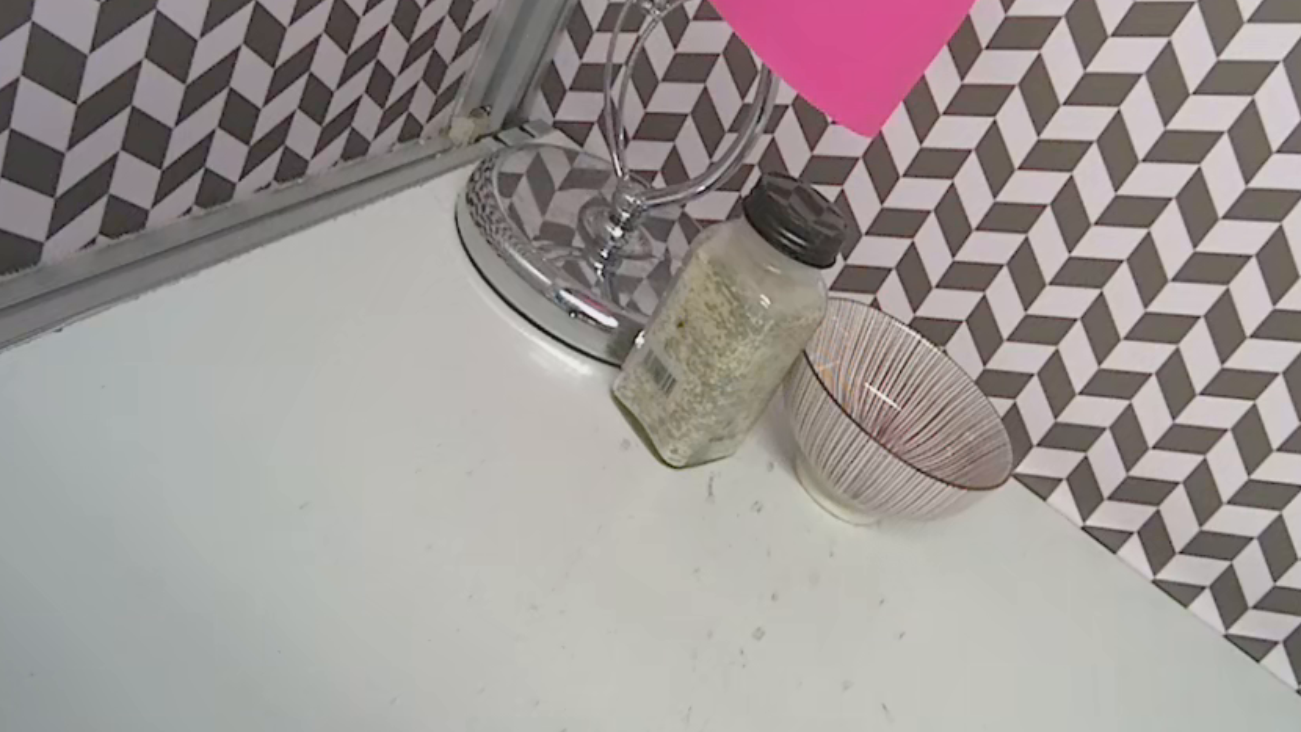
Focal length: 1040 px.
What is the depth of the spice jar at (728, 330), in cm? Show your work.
Real span ≈ 12.1 cm
Endpoints: (655, 450), (816, 188)
Span in pixels = √((816 - 655)² + (450 - 188)²) = 308 px
Distance from the camera = focal length · real span / span in pixels = 1040 · 12.1 / 308 = 40.9 cm
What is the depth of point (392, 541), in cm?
33.9
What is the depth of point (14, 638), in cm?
25.7
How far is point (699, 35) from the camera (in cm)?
61.0
